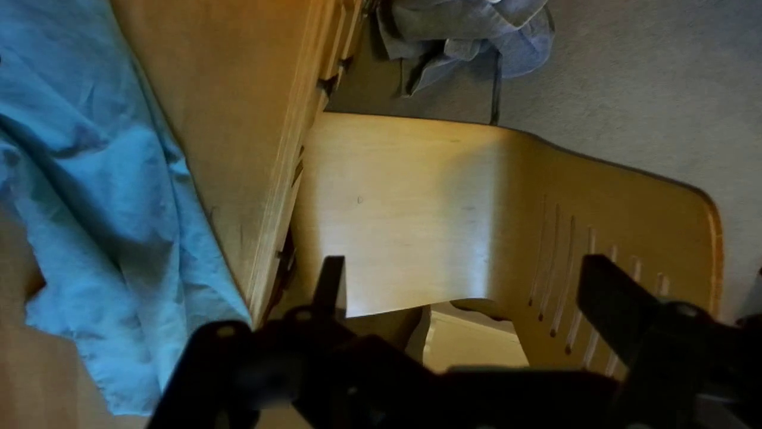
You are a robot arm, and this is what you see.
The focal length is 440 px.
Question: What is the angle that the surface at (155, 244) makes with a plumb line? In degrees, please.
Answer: 63

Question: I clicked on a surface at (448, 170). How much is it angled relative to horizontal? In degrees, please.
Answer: 1

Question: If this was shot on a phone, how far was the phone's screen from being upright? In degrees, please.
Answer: 63

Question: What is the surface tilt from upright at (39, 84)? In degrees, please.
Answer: 78

